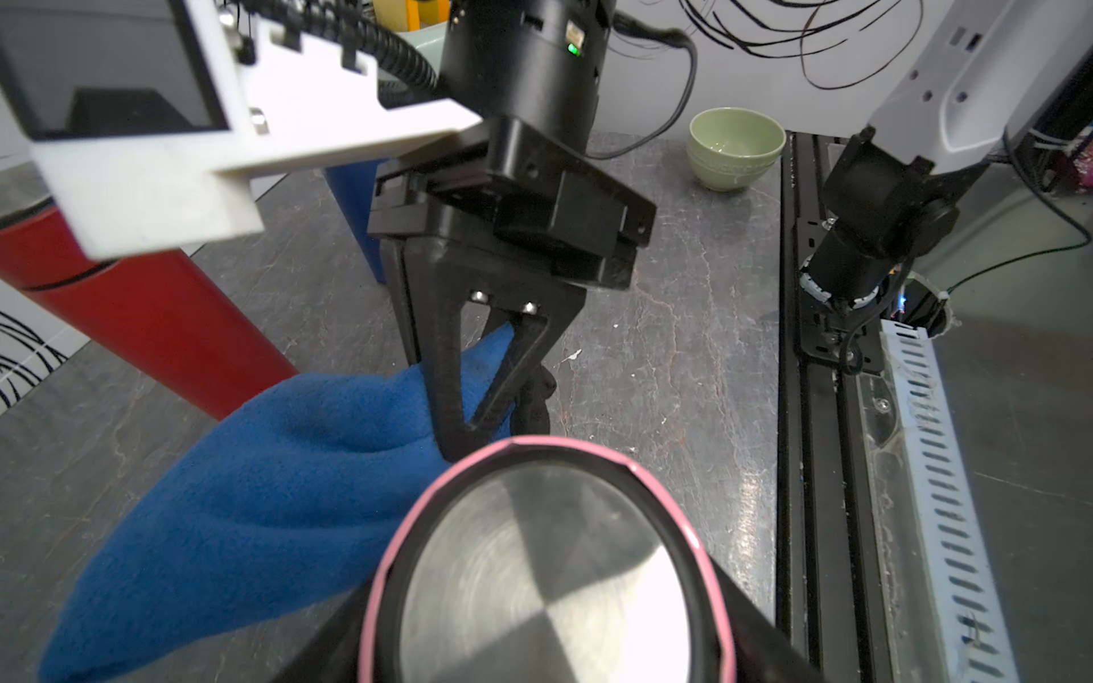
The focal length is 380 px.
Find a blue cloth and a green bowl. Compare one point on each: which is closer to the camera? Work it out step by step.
Blue cloth: pixel (263, 527), depth: about 12.1 cm
Green bowl: pixel (738, 140), depth: about 52.5 cm
Depths: 12.1 < 52.5
Closer to the camera: blue cloth
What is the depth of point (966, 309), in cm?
38.9
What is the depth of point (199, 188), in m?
0.08
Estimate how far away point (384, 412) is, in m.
0.14
